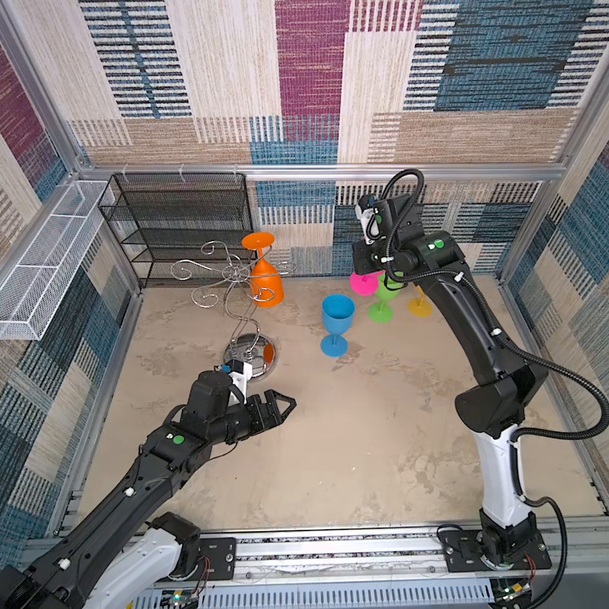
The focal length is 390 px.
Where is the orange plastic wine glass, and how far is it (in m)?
(267, 287), 0.936 m
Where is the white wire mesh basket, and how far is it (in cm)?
(27, 304), 71.8 cm
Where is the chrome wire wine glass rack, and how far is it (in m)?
(237, 277), 0.797 m
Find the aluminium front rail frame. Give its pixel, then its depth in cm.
(391, 570), 73.7 cm
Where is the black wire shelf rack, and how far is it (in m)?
(172, 229), 1.122 m
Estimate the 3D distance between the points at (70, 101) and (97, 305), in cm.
49.2
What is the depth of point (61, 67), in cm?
79.0
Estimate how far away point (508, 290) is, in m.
1.27
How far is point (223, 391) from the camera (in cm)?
61.4
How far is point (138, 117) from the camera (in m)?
0.87
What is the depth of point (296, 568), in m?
0.74
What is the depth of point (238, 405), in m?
0.66
